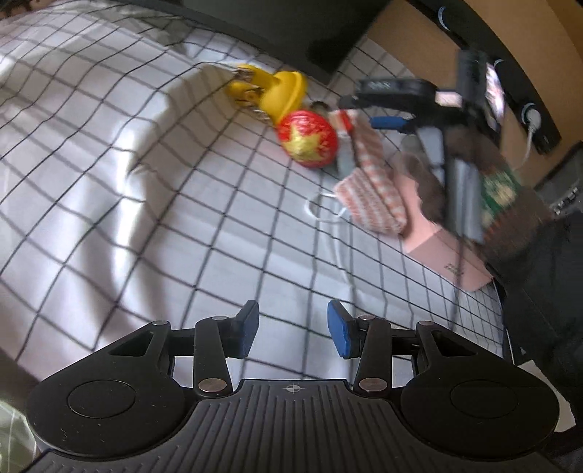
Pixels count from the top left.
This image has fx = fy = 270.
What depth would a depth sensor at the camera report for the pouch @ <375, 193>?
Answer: 32.4cm.
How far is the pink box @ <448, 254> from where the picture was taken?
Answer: 35.3cm.
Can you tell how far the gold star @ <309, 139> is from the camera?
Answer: 29.2cm.
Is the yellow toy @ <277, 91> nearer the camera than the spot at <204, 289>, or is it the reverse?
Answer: The spot at <204, 289>.
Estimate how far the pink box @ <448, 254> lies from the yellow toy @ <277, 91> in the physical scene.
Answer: 33.1cm.
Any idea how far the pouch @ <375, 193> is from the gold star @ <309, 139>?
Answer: 10.6cm.
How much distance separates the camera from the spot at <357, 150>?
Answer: 34.7cm.
